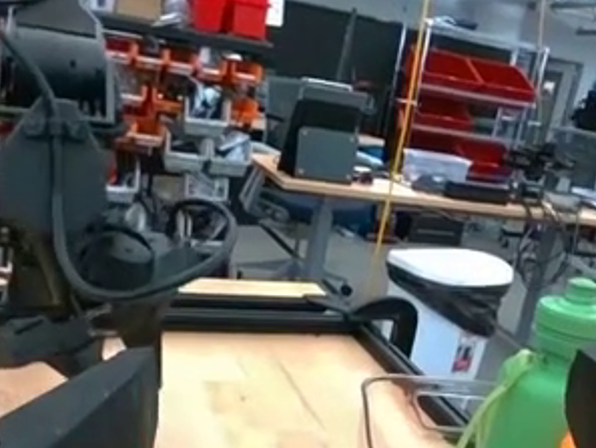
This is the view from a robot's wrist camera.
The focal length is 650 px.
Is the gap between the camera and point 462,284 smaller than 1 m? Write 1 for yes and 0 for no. 0
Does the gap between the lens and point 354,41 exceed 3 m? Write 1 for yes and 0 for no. 1
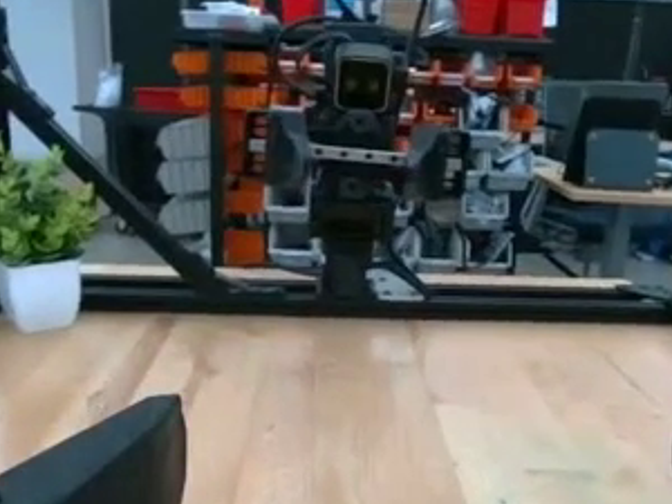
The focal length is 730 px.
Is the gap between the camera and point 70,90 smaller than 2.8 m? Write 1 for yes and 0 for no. 0
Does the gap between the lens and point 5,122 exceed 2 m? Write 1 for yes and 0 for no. 0
